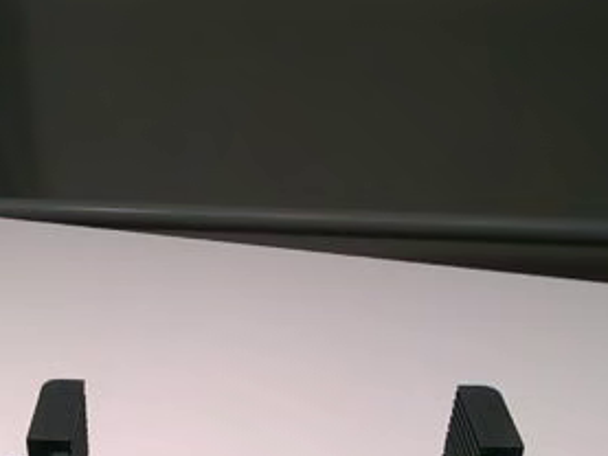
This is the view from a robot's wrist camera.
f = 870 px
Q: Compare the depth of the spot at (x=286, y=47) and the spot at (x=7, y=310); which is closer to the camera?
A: spot at (x=7, y=310)
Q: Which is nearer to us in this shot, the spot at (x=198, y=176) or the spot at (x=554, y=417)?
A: spot at (x=554, y=417)
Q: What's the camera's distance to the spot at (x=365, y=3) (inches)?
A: 34.3
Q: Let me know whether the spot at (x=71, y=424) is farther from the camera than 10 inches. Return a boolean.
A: False
